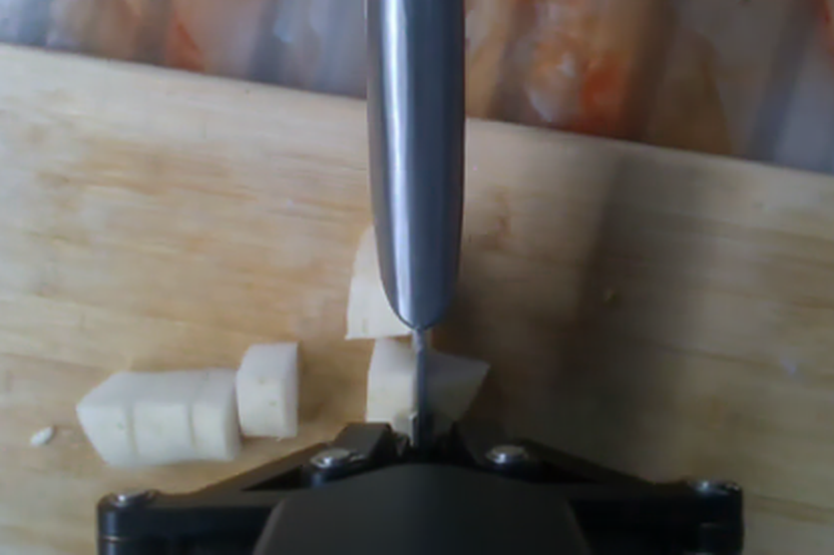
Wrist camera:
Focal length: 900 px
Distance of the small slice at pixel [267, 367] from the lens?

About 265 mm

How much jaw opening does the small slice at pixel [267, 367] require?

About 18 mm

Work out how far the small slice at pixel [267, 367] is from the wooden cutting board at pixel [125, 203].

About 72 mm

